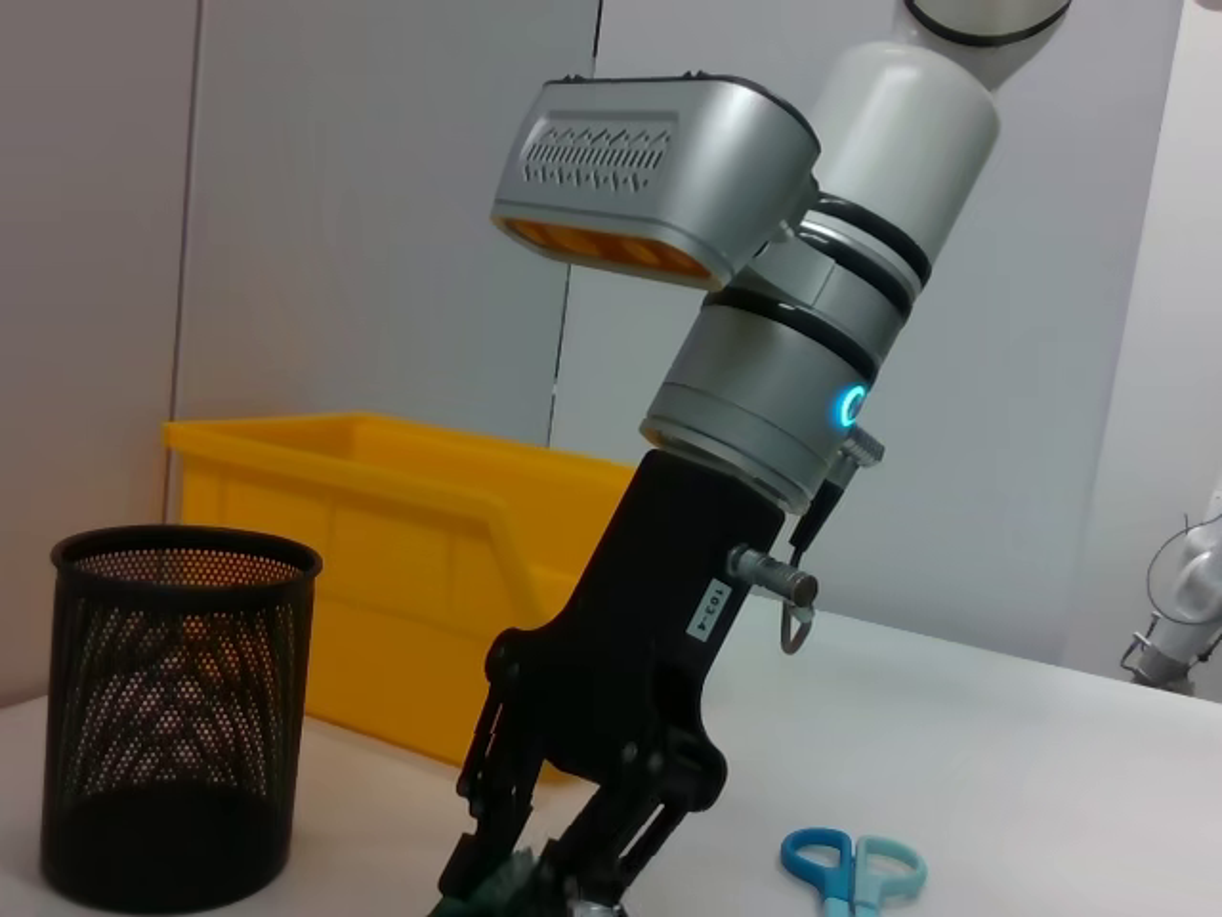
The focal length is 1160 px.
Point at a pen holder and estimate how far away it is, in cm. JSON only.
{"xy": [180, 639], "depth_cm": 34.7}
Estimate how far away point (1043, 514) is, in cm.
80.5
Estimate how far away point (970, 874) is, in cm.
45.6
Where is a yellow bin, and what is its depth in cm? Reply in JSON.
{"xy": [455, 539], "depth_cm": 46.8}
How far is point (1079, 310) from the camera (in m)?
0.786
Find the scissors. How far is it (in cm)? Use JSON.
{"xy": [850, 887], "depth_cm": 41.7}
